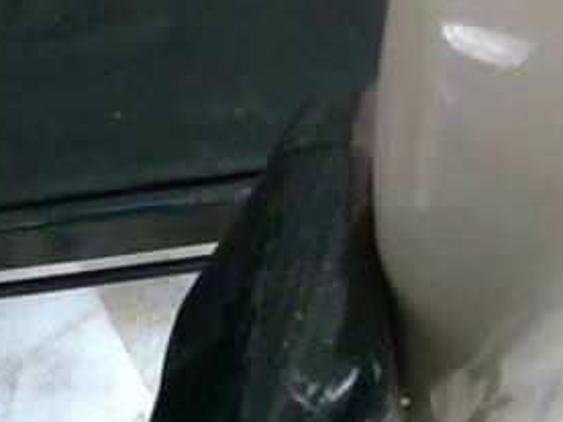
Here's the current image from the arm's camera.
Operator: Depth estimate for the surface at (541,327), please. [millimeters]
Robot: 61 millimeters
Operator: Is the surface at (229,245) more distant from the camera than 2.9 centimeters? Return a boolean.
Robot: true
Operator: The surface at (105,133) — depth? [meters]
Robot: 0.431 meters
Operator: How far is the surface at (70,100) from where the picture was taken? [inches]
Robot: 17.5 inches
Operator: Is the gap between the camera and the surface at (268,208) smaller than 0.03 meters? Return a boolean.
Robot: false
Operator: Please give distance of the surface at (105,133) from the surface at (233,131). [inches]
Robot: 2.6 inches
